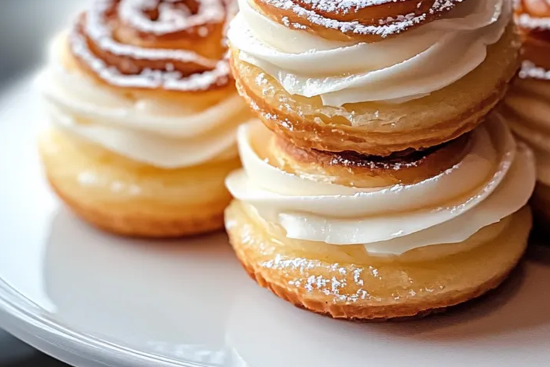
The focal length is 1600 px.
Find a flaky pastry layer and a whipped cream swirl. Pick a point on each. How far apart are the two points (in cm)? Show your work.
Flaky pastry layer: at (371, 275), depth ≈ 36.3 cm
Whipped cream swirl: at (397, 205), depth ≈ 36.2 cm
Gap in the image plane ≈ 1.7 cm
Depth gap = 36.3 - 36.2 = 0.1 cm
Distance = √(gap in the image plane² + depth gap²) = √(1.7² + 0.1²) = 1.7 cm
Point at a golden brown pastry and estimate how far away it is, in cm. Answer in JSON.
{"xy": [381, 223], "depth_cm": 36.3}
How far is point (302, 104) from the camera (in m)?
0.354
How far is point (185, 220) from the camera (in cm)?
39.7
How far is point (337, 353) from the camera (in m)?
0.353
